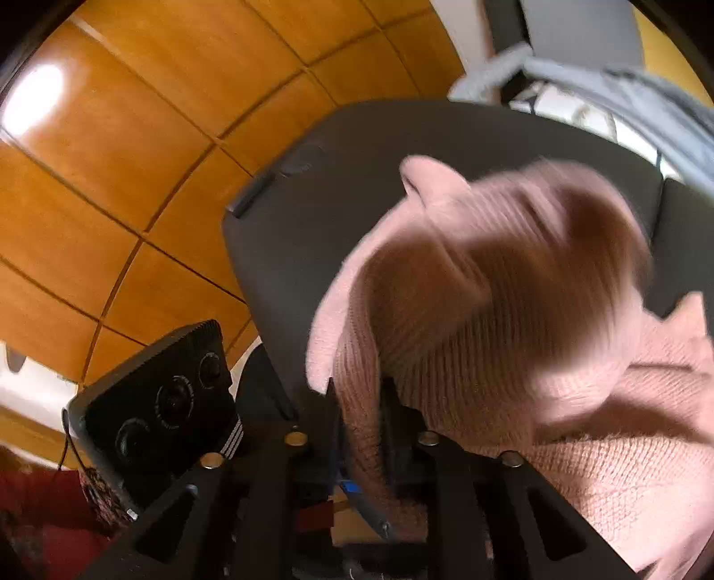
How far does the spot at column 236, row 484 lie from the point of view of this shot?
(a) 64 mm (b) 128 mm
a

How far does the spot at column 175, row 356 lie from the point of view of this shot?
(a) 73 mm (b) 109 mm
b

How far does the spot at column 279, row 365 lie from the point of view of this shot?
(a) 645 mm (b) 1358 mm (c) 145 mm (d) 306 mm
d

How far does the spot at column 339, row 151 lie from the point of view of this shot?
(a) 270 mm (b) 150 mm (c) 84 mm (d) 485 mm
d

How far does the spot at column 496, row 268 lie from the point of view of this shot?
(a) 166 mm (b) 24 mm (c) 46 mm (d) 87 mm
a

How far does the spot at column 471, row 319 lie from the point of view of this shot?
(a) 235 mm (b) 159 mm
b

